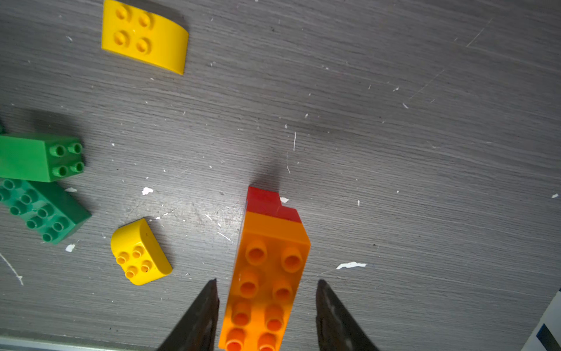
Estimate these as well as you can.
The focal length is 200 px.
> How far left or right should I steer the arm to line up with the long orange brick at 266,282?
0.2 centimeters left
